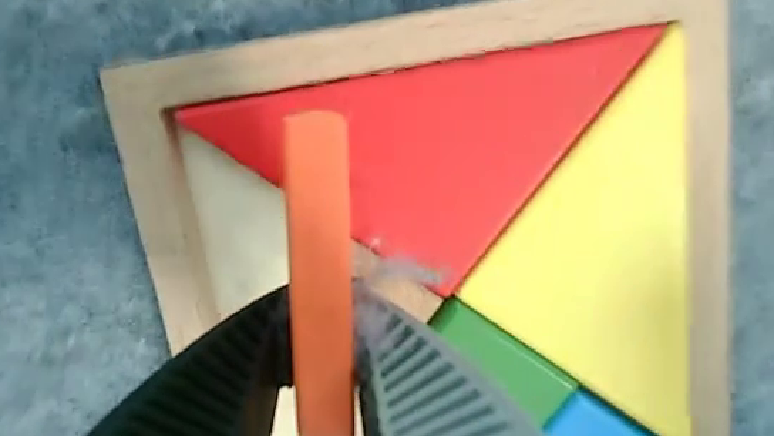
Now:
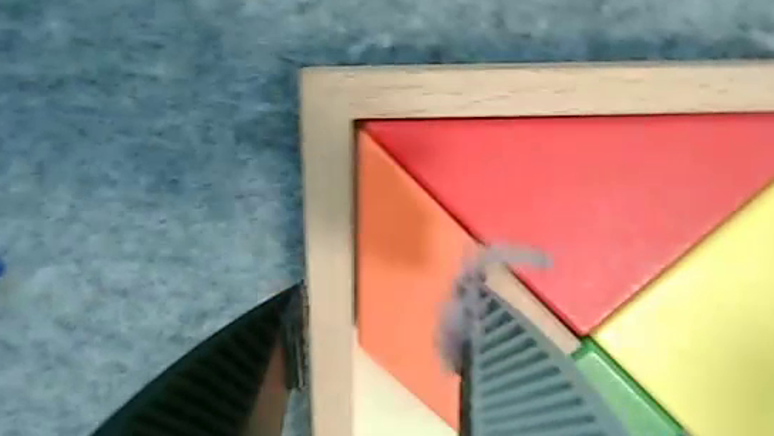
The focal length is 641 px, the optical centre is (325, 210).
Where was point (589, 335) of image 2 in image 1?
[454, 294]
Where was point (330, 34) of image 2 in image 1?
[135, 31]
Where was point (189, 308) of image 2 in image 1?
[52, 327]
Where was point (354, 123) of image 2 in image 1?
[166, 113]
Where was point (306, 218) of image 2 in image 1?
[140, 217]
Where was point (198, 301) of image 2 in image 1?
[59, 319]
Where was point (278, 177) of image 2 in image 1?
[113, 182]
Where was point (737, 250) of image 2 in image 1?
[585, 184]
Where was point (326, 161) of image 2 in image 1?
[147, 155]
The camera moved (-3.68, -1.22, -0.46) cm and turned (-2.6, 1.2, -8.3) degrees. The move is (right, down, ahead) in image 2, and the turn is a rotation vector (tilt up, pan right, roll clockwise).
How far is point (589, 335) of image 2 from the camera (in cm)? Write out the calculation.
In image 1: (454, 294)
Lens distortion: small
With the camera's turn undone = (454, 294) rotated by (2.6, -1.2, 8.3) degrees = (428, 281)
Disparity in x = 428 - 589 = -161 px
Pixels from centre = 428 - 325 = 103 px
Depth = (focal length * move right - pixels from centre * move ahead) / disparity = (641 * (-3.68) - 103 * (-0.46)) / (-161) = (-2358.88 - (-47.38)) / (-161) = -2311.5 / (-161) = 14.4 cm
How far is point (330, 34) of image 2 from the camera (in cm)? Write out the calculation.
In image 1: (135, 31)
Lens distortion: small
With the camera's turn undone = (135, 31) rotated by (2.6, -1.2, 8.3) degrees = (148, -29)
Disparity in x = 148 - 330 = -182 px
Pixels from centre = 148 - 325 = -177 px
Depth = (focal length * move right - pixels from centre * move ahead) / disparity = (641 * (-3.68) - (-177) * (-0.46)) / (-182) = (-2358.88 - 81.42) / (-182) = -2440.3 / (-182) = 13.4 cm
